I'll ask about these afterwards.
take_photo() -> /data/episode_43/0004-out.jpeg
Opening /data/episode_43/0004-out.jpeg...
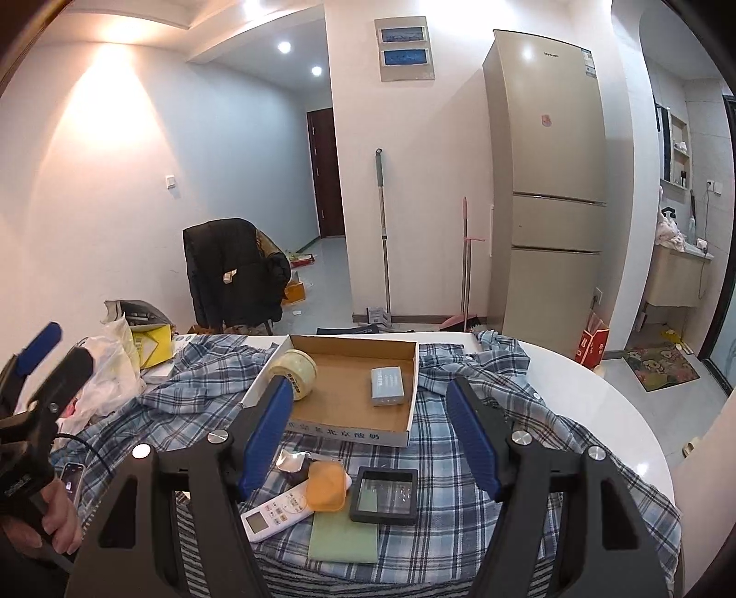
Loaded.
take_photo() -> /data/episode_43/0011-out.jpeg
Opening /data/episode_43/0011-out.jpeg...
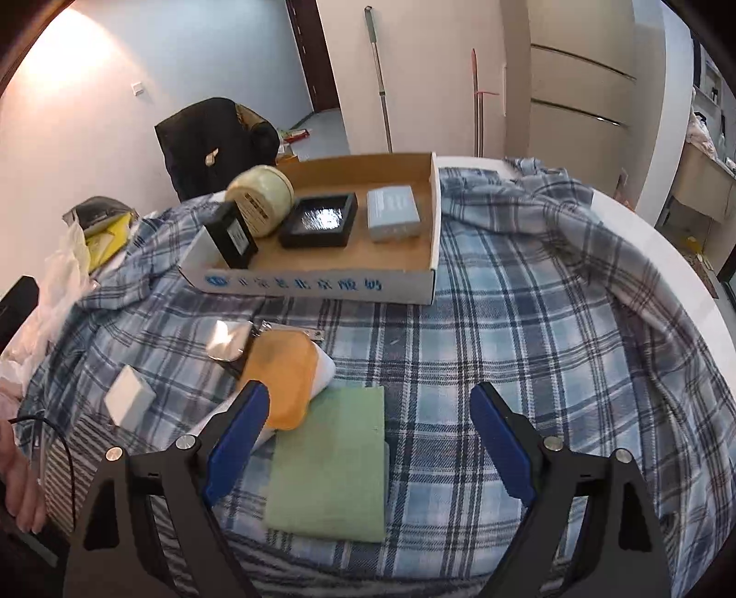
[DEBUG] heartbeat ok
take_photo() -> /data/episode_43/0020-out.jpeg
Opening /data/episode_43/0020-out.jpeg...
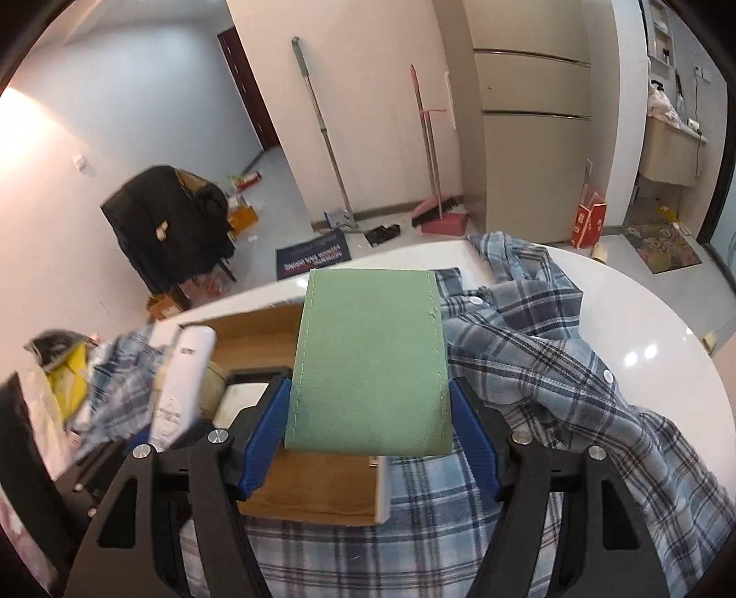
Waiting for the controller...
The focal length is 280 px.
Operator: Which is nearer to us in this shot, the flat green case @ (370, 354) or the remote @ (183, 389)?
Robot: flat green case
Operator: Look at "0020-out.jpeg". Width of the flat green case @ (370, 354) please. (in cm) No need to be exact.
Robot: 7
